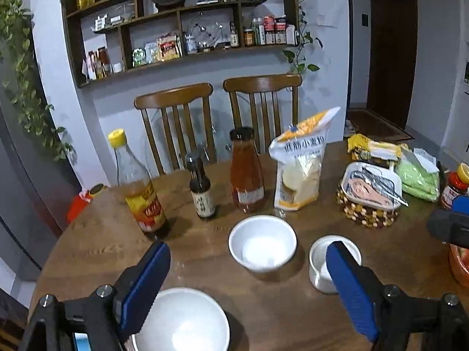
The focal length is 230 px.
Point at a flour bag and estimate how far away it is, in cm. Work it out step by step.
Position in the image: (301, 170)
Edges: (283, 211), (307, 118)
Size in the image = sqrt((307 - 283)^2 + (211 - 118)^2) = 96 px
Real size: about 20.8 cm
Distance = focal length * real size / size in the image = 230 * 20.8 / 96 = 49.8 cm
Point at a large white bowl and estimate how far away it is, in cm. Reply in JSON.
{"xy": [187, 334], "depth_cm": 28.8}
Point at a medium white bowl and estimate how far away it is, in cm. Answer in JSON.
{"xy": [262, 247], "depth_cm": 42.7}
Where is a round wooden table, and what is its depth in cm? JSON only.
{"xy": [287, 331], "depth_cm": 29.5}
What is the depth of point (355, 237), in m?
0.430
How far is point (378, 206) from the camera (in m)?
0.432
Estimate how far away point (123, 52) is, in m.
0.908
